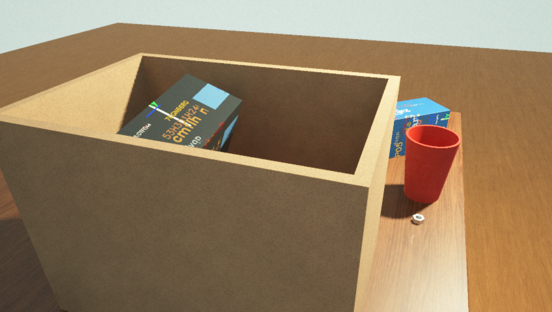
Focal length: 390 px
farthest of the surface at (149, 65) and the surface at (254, 189) = surface at (149, 65)
depth order the cup at (428, 160) vs the surface at (243, 295) - farther = cup at (428, 160)
estimated depth of the surface at (26, 253) (cm) = 48.2
the surface at (318, 137) camera distance (cm) = 42.3
the surface at (46, 117) z-depth (cm) = 34.7
depth to the surface at (213, 298) (cm) = 30.6
